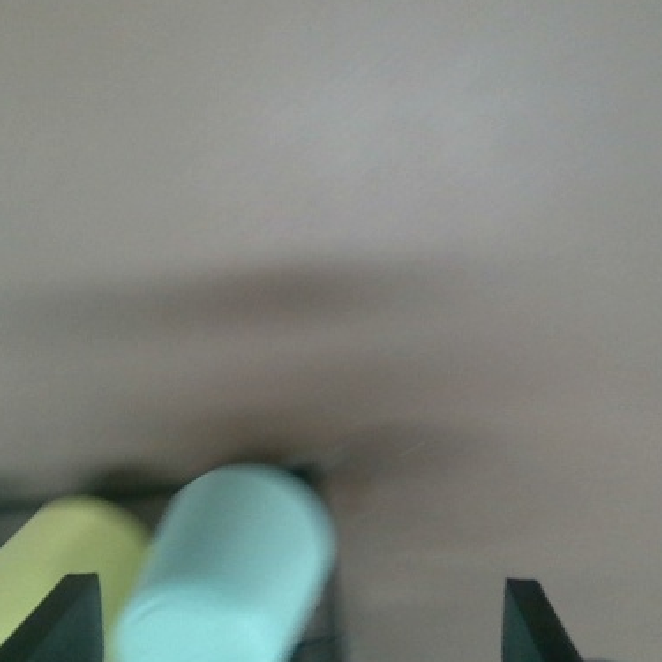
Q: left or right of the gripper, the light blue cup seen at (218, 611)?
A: Left.
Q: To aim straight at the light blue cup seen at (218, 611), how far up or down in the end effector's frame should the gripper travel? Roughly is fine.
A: Down 4 centimeters.
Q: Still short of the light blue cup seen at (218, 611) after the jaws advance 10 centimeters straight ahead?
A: No.
